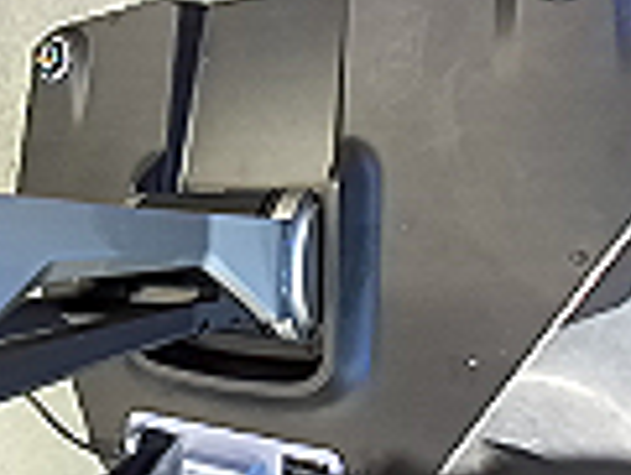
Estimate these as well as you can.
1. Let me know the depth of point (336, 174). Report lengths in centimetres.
Approximately 38.5 centimetres.
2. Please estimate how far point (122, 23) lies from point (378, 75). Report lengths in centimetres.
Approximately 31.9 centimetres.
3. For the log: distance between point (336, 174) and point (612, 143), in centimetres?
Approximately 19.9 centimetres.
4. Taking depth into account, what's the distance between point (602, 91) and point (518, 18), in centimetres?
Approximately 8.6 centimetres.
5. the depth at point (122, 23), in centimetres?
Approximately 52.9 centimetres.
